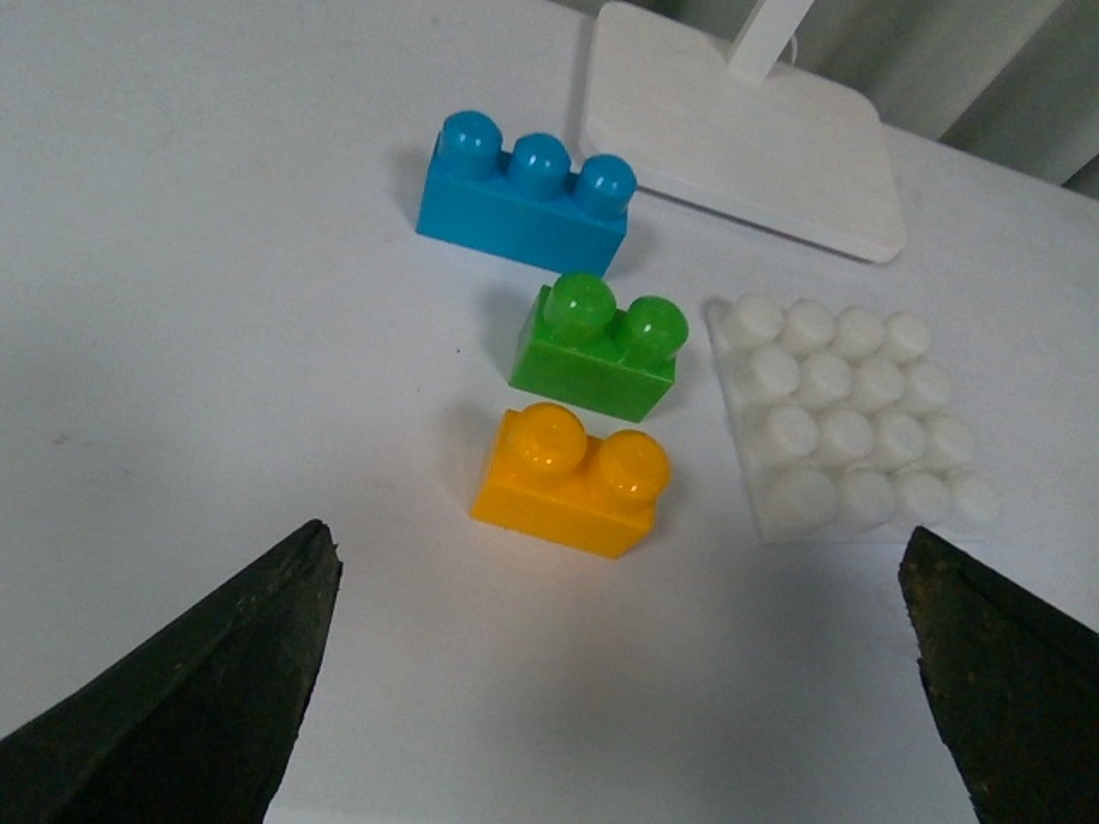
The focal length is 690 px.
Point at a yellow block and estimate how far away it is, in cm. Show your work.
Pixel: (558, 484)
Edge pixels: (490, 453), (654, 504)
Size in the image = √((654 - 490)² + (504 - 453)²) = 172 px
True size ≈ 6.0 cm
Distance = focal length · true size / size in the image = 690 · 6.0 / 172 = 24.1 cm
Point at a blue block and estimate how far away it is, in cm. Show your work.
Pixel: (517, 205)
Edge pixels: (430, 167), (626, 225)
Size in the image = √((626 - 430)² + (225 - 167)²) = 204 px
True size ≈ 9.3 cm
Distance = focal length · true size / size in the image = 690 · 9.3 / 204 = 31.5 cm
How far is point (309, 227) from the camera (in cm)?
31.8
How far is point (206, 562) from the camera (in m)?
0.235
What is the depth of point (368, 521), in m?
0.259
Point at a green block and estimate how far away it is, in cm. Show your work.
Pixel: (596, 356)
Edge pixels: (526, 324), (673, 366)
Size in the image = √((673 - 526)² + (366 - 324)²) = 153 px
True size ≈ 6.4 cm
Distance = focal length · true size / size in the image = 690 · 6.4 / 153 = 28.9 cm
